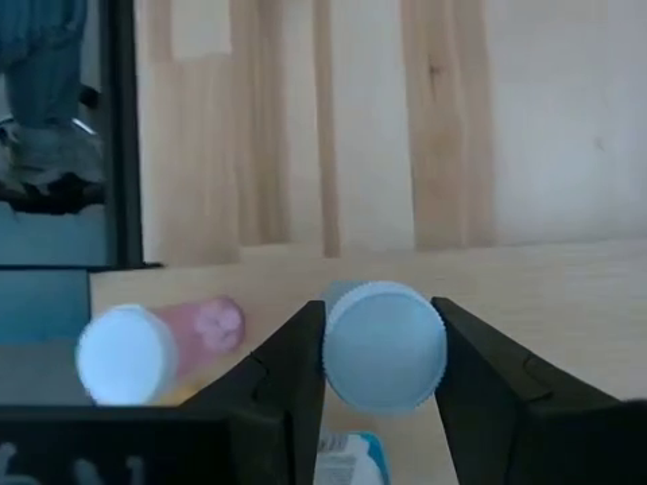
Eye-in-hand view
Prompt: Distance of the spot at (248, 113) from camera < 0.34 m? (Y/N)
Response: Y

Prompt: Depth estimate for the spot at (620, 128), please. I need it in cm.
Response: The depth is 19.0 cm.

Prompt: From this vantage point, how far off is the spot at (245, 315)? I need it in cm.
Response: 17.4 cm, roughly.

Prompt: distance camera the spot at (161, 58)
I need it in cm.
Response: Its depth is about 23.6 cm.

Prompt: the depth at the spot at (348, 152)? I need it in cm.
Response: Somewhere near 21.4 cm.

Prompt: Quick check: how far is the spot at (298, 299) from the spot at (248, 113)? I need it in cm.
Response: That's roughly 10.7 cm.

